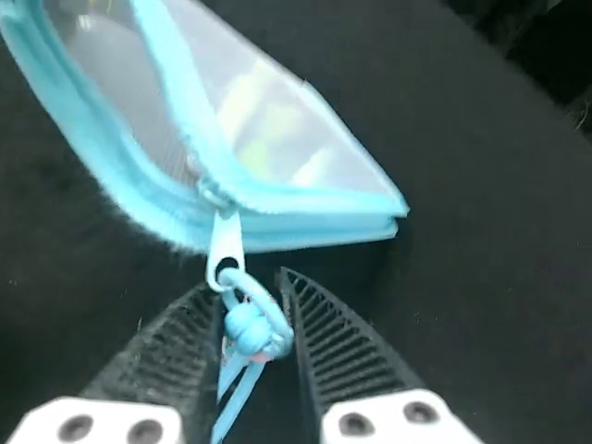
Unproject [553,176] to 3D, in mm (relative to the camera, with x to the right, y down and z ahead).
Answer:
(219, -35, 351)

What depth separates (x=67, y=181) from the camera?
0.26 metres

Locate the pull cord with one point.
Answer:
(252, 327)

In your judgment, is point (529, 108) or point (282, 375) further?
point (529, 108)

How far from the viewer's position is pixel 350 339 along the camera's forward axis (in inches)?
3.98

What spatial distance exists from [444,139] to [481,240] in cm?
8.9

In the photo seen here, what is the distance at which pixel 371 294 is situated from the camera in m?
0.27

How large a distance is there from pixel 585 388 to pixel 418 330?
12.0 cm

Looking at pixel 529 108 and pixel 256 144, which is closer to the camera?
pixel 256 144

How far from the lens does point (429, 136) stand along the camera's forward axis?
0.34 meters

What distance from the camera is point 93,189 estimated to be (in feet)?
0.84

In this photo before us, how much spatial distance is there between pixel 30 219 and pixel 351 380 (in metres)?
0.22

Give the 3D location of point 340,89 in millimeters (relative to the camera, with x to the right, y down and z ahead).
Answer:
(40, -104, 339)

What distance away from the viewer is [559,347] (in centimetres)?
28.3

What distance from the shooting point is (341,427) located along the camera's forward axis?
75 mm

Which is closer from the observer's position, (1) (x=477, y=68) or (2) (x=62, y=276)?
(2) (x=62, y=276)

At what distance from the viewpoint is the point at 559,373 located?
10.83 inches

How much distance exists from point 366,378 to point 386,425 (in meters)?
0.01
